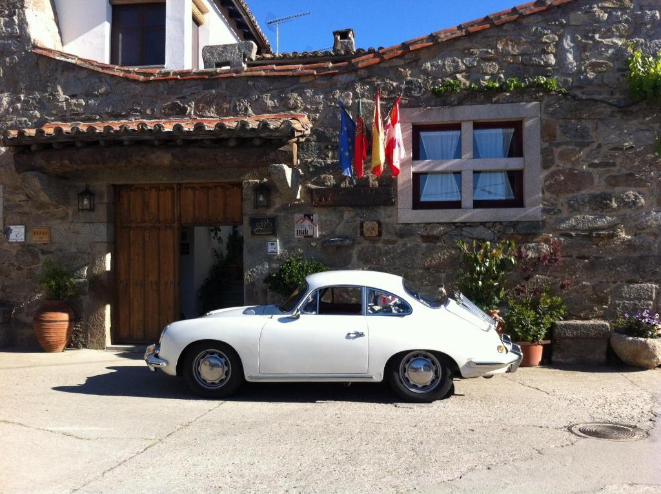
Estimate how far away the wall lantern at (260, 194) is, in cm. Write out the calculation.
Edge pixels: (262, 183), (262, 208)
True size: about 34.3 cm
Size in pixels = 208 - 183 = 25 px
Focal length: about 590 px
Distance from the camera = focal length * true size / size in pixels = 590 * 34.3 / 25 = 809.5 cm
